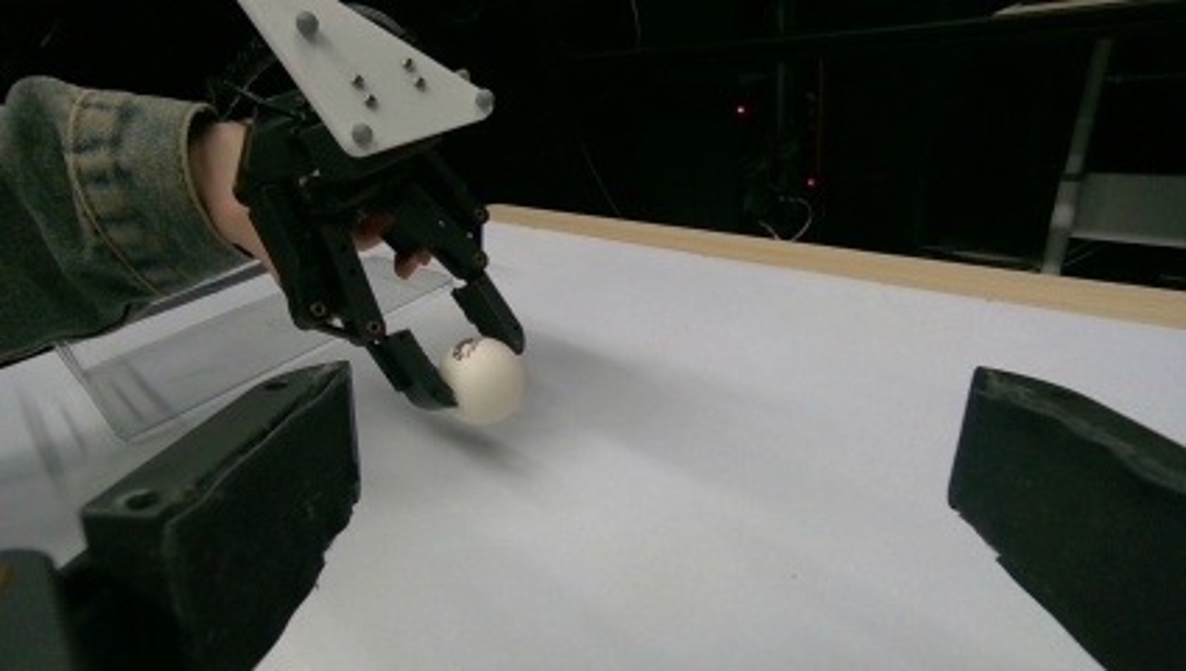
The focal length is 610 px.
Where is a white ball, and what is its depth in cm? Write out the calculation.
Location: (479, 367)
Endpoints: (471, 340), (499, 419)
Apparent span = sqrt((499 - 471)**2 + (419 - 340)**2) = 84 px
Actual span ~ 3.7 cm
Depth = focal length * actual span / apparent span = 610 * 3.7 / 84 = 26.9 cm
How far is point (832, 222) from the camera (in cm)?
165.7
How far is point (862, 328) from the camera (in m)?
0.354
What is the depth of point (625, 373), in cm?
35.4
